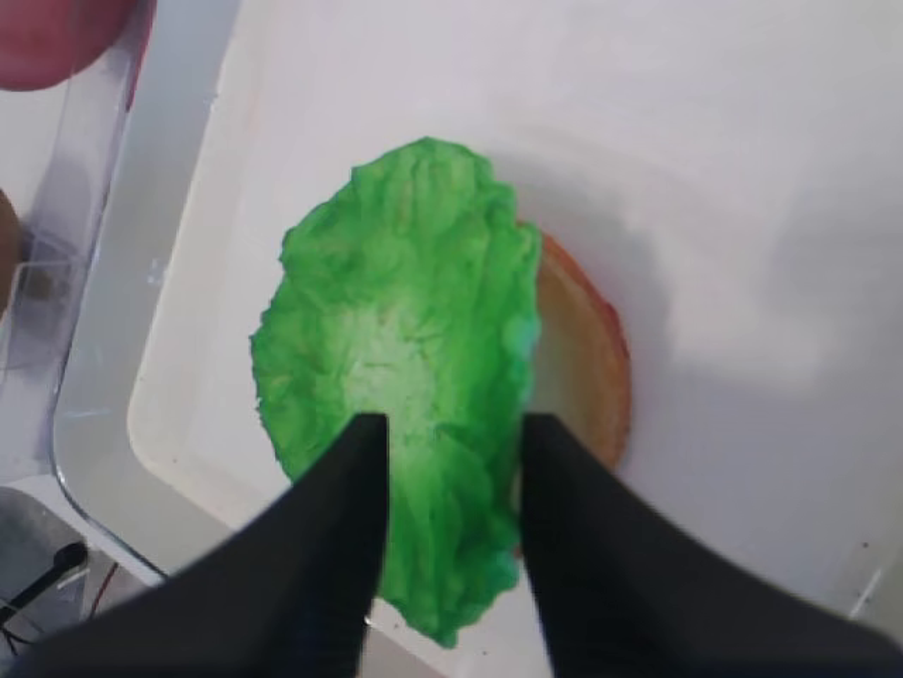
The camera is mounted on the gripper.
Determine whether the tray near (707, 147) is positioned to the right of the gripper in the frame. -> Yes
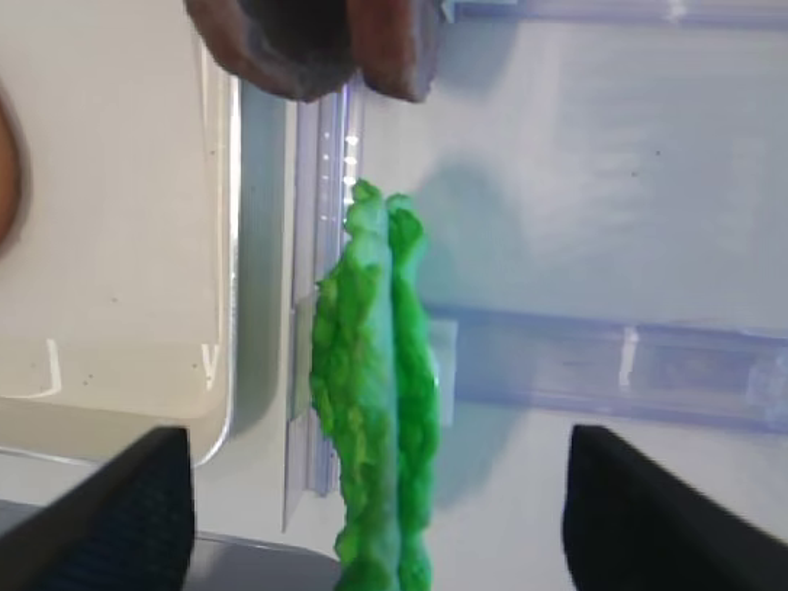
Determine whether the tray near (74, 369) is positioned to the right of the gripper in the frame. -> No
